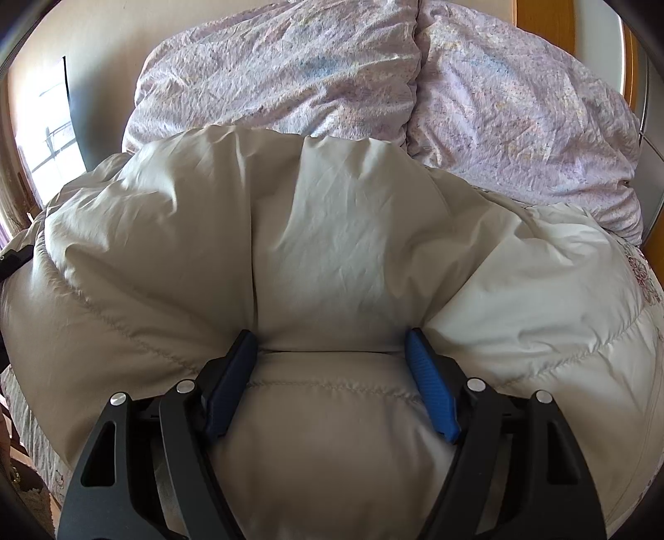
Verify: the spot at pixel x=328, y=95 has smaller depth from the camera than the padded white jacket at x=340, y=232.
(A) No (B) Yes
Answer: (A) No
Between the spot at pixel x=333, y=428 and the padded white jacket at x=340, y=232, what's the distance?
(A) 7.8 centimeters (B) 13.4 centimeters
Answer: (A) 7.8 centimeters
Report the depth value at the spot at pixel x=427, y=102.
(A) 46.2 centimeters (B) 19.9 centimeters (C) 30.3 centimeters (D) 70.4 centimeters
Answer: (C) 30.3 centimeters
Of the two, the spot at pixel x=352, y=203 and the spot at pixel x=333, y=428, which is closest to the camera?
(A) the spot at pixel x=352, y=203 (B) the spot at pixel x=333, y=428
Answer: (B) the spot at pixel x=333, y=428
